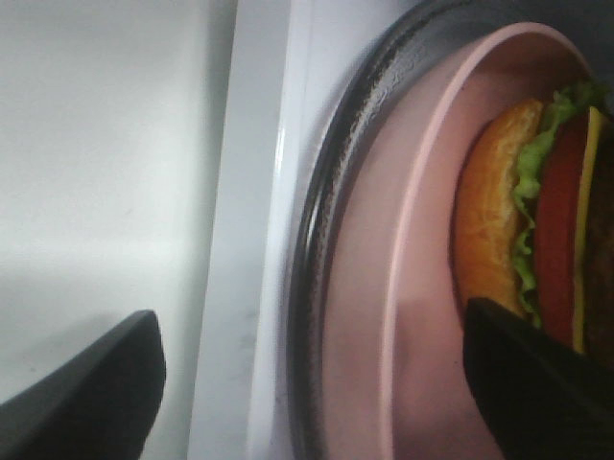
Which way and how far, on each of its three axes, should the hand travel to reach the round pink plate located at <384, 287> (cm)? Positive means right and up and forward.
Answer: (1.6, 2.0, -1.1)
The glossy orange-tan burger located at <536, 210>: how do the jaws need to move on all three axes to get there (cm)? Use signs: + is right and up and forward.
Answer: (7.5, 1.7, 4.4)
